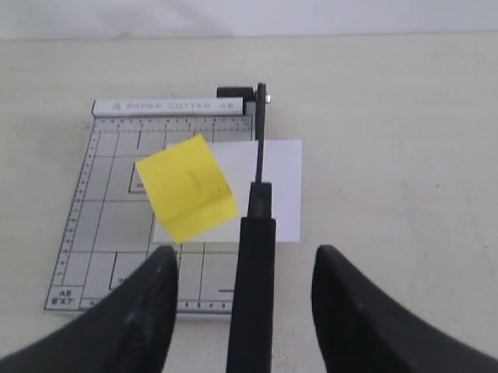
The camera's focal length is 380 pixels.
The paper at column 189, row 192 right of the gripper? (yes/no)
Answer:
No.
Report the depth value at the paper at column 189, row 192.
Answer:
Around 29.7 cm.
